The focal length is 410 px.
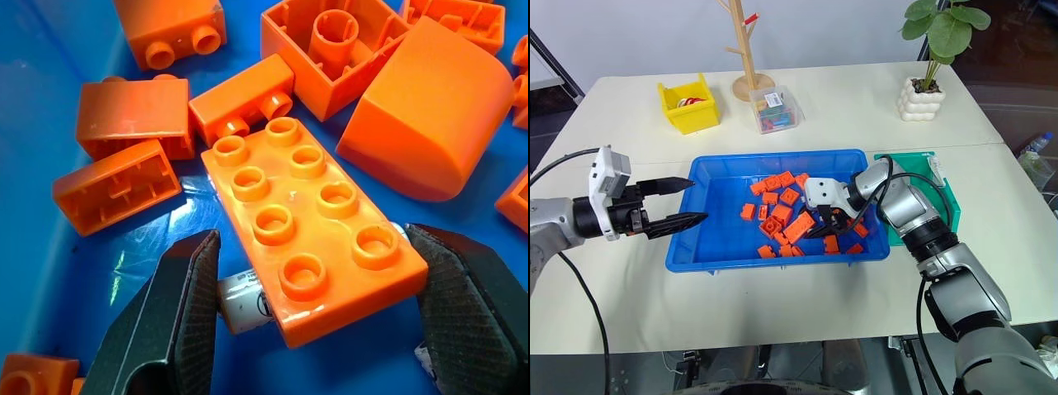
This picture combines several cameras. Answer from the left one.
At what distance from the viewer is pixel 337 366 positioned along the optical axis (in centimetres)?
10.0

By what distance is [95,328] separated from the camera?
105mm

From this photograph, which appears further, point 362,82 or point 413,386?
point 362,82

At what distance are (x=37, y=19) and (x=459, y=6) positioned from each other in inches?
4.99

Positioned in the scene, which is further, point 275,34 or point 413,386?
point 275,34

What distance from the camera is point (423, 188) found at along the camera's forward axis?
115 mm

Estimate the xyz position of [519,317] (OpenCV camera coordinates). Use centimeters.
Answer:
(4.0, 1.9, 6.3)

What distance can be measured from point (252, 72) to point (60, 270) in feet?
0.265

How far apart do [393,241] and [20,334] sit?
9.5 cm

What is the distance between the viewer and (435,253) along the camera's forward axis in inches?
3.35

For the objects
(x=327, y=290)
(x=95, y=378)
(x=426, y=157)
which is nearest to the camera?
(x=95, y=378)

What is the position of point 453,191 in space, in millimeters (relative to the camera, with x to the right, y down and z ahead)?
(50, -2, 108)

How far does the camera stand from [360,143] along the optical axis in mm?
118

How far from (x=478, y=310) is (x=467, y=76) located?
6.6 centimetres

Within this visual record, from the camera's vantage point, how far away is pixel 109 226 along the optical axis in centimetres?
11.8

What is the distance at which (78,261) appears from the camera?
0.369ft

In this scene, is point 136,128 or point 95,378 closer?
point 95,378

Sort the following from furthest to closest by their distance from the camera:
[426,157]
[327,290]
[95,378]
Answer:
1. [426,157]
2. [327,290]
3. [95,378]

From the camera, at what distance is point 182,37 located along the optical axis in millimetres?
135

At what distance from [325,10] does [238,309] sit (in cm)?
9.9

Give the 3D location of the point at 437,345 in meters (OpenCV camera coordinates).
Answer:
(0.035, 0.030, 0.082)

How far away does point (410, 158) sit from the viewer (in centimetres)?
10.9

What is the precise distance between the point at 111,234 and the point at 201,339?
5.6 centimetres
